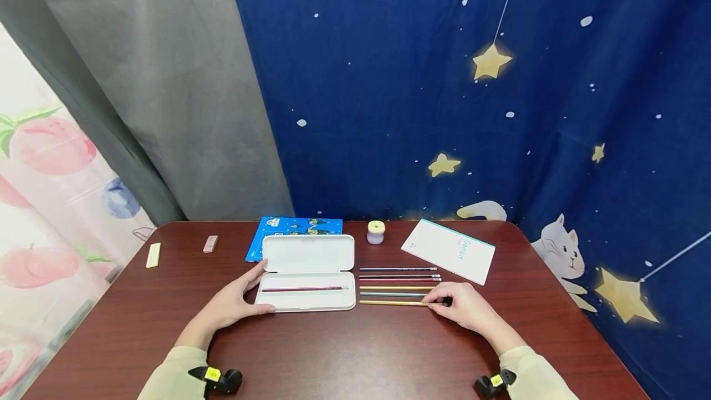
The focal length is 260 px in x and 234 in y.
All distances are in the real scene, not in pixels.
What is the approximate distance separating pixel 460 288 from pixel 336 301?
0.247 metres

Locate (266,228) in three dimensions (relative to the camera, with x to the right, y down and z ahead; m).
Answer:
(-0.252, 0.085, 0.691)

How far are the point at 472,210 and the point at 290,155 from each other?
20.93 inches

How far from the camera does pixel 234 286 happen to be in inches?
19.11

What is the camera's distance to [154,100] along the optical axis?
506mm

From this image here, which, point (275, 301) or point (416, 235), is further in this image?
point (416, 235)

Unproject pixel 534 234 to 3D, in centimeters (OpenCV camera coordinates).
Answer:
(45.7, 10.3, 69.6)

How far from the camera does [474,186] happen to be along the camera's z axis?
0.689m

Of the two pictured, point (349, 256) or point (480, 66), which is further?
point (349, 256)

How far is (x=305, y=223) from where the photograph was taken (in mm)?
710

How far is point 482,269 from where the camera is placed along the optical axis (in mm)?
626

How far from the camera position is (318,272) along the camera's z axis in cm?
58.3

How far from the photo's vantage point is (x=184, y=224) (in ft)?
2.338

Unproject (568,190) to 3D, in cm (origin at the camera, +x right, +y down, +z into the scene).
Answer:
(45.4, -2.1, 57.7)

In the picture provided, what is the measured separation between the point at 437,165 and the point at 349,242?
0.960 feet

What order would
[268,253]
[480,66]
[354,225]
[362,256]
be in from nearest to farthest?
[480,66]
[268,253]
[362,256]
[354,225]

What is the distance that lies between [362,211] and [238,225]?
334 mm

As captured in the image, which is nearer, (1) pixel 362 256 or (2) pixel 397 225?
(1) pixel 362 256

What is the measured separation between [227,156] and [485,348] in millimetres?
670

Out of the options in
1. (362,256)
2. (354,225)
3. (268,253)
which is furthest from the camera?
(354,225)

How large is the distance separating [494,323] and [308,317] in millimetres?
341

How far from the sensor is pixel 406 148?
1.910ft

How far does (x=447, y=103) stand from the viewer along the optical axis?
0.521 m
